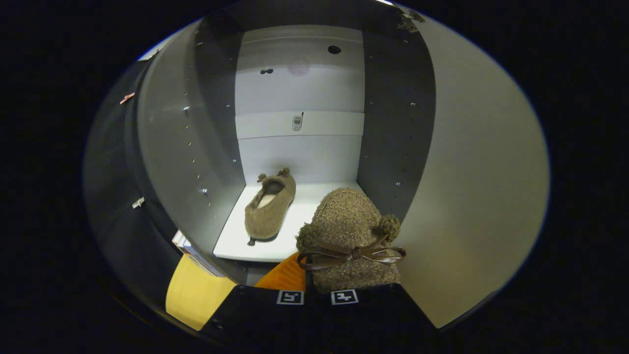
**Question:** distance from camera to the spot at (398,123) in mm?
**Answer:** About 240mm.

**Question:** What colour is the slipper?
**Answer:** Brown.

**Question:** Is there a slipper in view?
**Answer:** Yes, there is one.

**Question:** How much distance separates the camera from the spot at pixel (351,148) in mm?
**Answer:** 428mm or so.

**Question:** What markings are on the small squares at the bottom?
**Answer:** Black-and-white marker patterns.

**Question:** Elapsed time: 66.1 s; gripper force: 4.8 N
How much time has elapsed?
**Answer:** The elapsed time is 66.1 s.

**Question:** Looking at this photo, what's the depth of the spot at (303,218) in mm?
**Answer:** Depth: 330mm.

